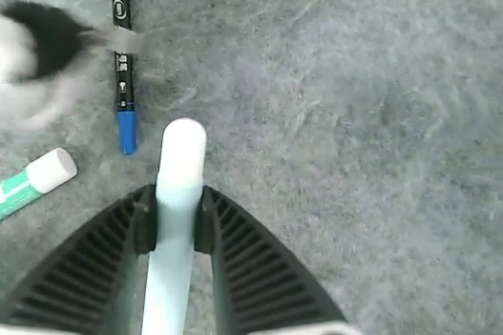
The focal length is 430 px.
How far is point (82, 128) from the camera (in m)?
0.268
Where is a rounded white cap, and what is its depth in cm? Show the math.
Location: (54, 168)
Edges: (42, 155), (60, 185)
Span in pixels = √((60 - 42)² + (185 - 155)²) = 35 px
Real span ≈ 2.0 cm
Distance = focal length × real span / span in pixels = 430 × 2.0 / 35 = 24.6 cm
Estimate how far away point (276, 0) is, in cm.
25.5
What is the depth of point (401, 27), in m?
0.249
